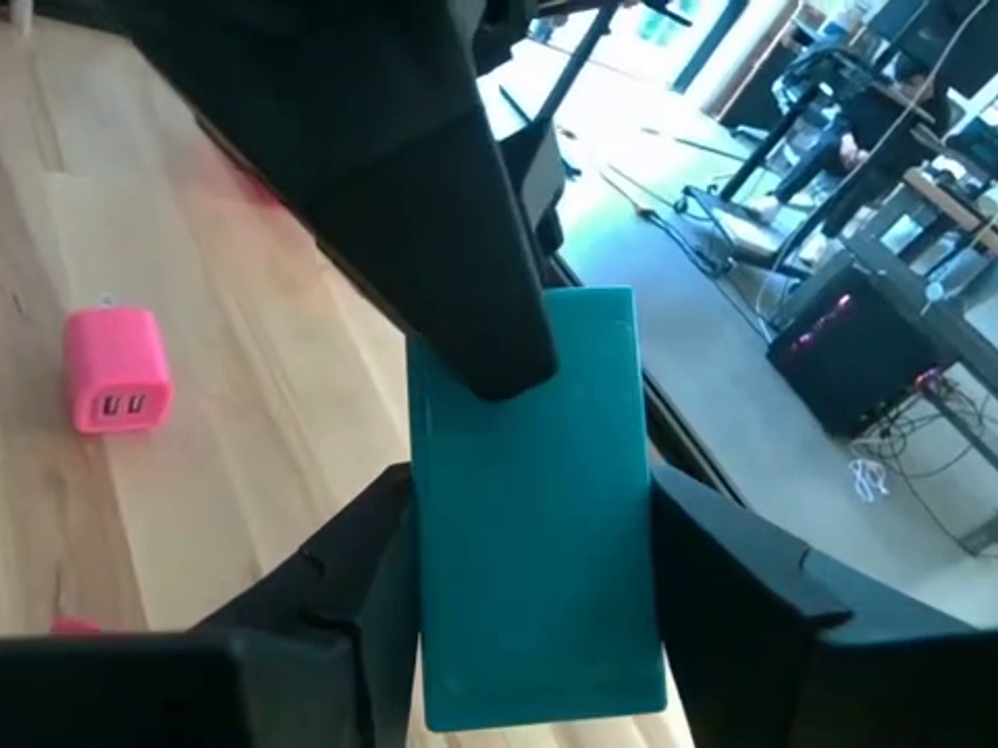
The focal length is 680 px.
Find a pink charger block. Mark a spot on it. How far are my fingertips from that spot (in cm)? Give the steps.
Where the fingertips would meet: pixel (544, 488), depth ≈ 10.9 cm
Pink charger block: pixel (121, 387), depth ≈ 25.3 cm
Forward = object depth - fingertip depth = 25.3 - 10.9 = 14.4 cm
Right of the fingertips ≈ -14.6 cm
Down from the fingertips ≈ -1.3 cm
Straight-line distance = √(forward² + right² + down²) = √(14.4² + (-14.6)² + (-1.3)²) = 20.5 cm
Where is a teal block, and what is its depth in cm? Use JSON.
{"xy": [529, 464], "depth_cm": 9.4}
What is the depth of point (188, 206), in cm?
38.8
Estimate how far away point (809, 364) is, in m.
2.738
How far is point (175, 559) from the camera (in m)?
0.250
